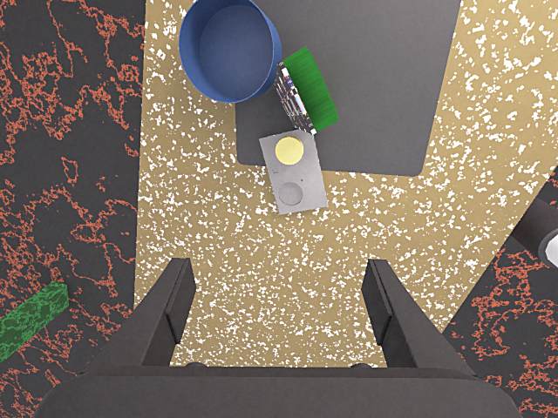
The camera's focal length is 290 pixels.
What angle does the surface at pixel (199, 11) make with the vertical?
0°

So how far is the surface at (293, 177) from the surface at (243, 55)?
22.2 centimetres

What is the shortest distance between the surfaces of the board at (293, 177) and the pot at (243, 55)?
6.8 centimetres

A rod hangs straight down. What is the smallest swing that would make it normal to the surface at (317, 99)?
0°

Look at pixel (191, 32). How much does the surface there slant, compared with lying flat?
90°

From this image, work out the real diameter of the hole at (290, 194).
4.8 centimetres

